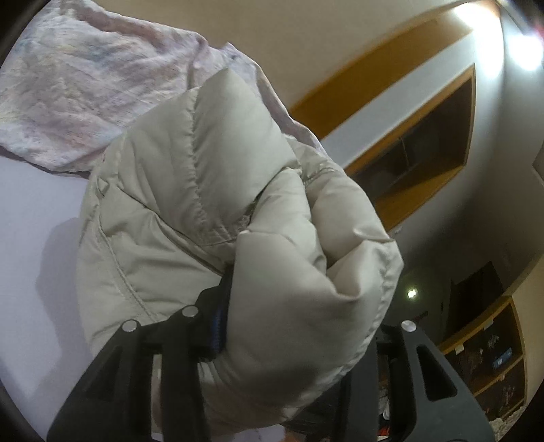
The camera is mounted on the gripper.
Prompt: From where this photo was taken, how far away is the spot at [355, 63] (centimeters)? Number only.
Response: 42.2

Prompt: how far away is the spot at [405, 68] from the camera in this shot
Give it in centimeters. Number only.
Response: 42.2

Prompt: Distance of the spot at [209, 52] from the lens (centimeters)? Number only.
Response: 30.4

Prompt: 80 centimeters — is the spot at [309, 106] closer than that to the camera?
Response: Yes.

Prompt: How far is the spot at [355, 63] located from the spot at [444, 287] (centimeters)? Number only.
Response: 374.5

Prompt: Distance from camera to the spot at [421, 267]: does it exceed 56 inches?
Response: Yes.

